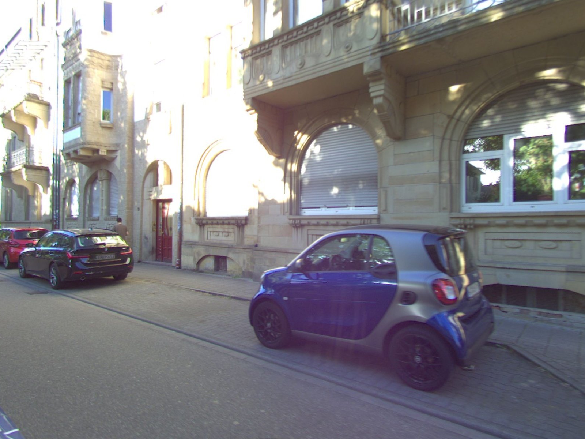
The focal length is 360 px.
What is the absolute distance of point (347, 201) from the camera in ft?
26.7

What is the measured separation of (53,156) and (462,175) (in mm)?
20146

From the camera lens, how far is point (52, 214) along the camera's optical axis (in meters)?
18.8

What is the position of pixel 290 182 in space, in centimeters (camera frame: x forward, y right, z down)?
(881, -5, -87)

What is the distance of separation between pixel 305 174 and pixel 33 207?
64.2 ft

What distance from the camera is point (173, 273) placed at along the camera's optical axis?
1094 centimetres

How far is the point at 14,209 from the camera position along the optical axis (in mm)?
22974

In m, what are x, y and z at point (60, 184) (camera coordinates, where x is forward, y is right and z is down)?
(18.73, -12.34, -1.81)

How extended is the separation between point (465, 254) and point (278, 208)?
566 centimetres

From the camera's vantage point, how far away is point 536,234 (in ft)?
19.0

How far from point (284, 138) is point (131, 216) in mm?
8096

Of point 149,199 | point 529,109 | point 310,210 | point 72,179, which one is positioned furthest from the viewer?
point 72,179

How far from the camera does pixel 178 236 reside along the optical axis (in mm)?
11902

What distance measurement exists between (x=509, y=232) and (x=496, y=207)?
57cm

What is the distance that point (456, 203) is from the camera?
6.59 metres

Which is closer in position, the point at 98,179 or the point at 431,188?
the point at 431,188

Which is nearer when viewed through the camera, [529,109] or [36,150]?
[529,109]

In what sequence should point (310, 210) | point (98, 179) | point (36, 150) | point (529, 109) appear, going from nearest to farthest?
1. point (529, 109)
2. point (310, 210)
3. point (98, 179)
4. point (36, 150)

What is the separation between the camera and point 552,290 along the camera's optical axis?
5.78 meters

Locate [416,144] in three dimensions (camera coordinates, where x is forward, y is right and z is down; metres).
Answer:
(6.93, 2.29, -1.36)

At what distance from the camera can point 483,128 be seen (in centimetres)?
651

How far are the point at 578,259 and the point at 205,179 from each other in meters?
9.35

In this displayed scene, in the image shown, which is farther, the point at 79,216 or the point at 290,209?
the point at 79,216
